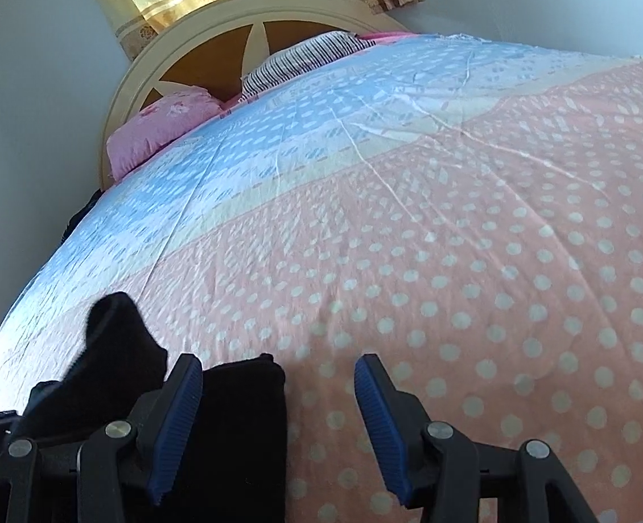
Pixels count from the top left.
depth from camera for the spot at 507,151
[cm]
Depth: 26.5 cm.
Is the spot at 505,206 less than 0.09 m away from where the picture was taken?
nope
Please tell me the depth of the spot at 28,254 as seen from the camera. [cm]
It's 150.4 cm away.
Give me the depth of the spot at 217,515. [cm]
Its depth is about 12.7 cm.
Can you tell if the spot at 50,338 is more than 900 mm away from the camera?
nope
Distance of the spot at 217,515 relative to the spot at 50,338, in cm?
Around 47.4 cm.
